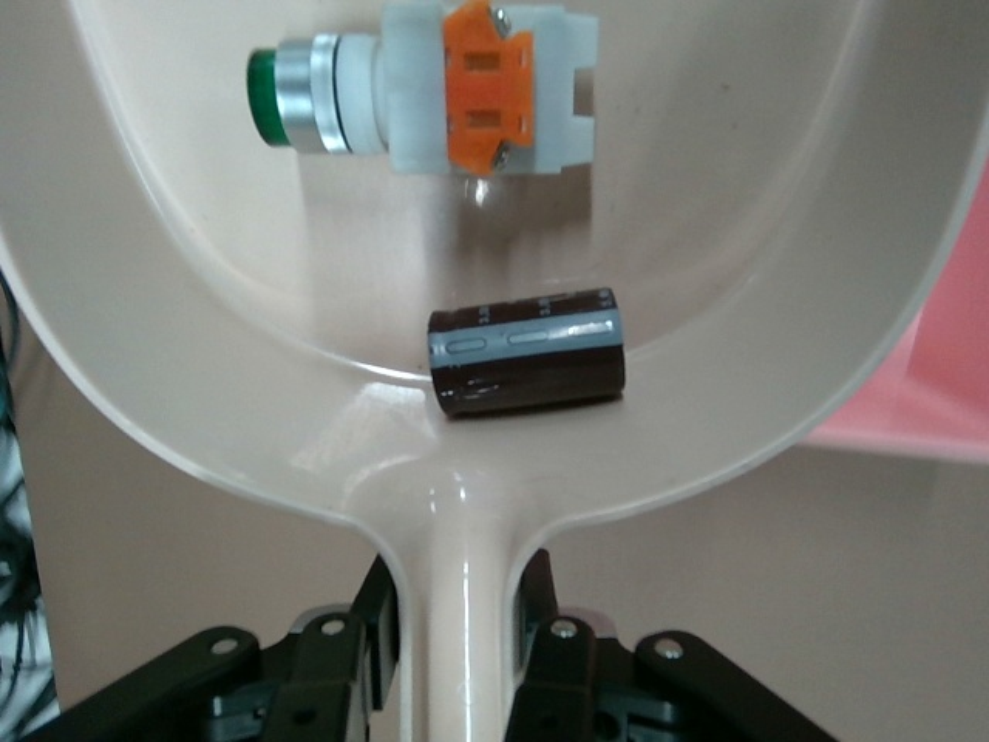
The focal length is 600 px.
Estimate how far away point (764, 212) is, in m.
0.17
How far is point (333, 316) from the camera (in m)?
0.18
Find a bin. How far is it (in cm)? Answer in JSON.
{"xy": [927, 401], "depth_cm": 33.3}
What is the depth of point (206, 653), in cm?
10.7
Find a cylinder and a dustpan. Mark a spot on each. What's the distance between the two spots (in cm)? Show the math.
Cylinder: pixel (527, 354), depth ≈ 16.7 cm
Dustpan: pixel (186, 357), depth ≈ 15.7 cm
Gap across the image ≈ 9.0 cm
Depth gap = 16.7 − 15.7 = 1.0 cm
Distance = √(gap across the image² + depth gap²) = √(9.0² + 1.0²) = 9.1 cm
